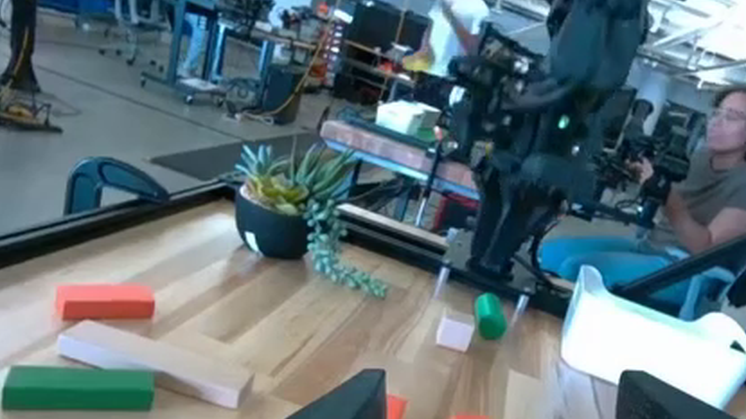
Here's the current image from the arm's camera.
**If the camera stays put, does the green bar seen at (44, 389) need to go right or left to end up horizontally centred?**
right

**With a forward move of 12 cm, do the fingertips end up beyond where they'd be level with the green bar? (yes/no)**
no

